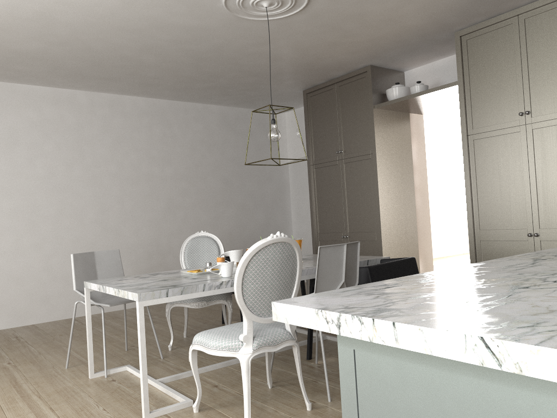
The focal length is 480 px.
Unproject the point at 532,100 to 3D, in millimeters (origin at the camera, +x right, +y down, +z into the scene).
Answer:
(1912, -818, 3635)

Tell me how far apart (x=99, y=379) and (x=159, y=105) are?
358 cm

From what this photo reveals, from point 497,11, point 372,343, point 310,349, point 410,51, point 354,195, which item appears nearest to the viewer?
point 372,343

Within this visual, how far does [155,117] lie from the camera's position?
5620mm

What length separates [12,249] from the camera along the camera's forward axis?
466cm

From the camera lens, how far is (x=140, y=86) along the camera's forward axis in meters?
5.10

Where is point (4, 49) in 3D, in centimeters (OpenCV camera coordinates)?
(-220, -128, 387)

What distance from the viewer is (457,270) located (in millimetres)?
1256

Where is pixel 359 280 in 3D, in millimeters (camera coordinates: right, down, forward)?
(459, 401, 2724)

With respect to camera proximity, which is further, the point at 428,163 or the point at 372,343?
the point at 428,163

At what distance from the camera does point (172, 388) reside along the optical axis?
2.63 meters

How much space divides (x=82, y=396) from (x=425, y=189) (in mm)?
4059

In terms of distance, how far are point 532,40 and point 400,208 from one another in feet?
6.49

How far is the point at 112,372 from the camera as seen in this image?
2.96m

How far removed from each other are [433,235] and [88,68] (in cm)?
654

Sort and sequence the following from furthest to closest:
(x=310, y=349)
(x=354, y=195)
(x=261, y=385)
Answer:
(x=354, y=195) > (x=310, y=349) > (x=261, y=385)

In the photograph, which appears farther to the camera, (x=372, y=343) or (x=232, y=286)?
(x=232, y=286)

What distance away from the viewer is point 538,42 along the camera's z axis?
358 centimetres

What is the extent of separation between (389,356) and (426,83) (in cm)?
459

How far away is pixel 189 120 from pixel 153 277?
335cm

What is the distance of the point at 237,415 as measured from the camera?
2205 mm

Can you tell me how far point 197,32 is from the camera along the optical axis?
3.76 meters

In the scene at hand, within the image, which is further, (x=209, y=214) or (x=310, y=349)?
(x=209, y=214)
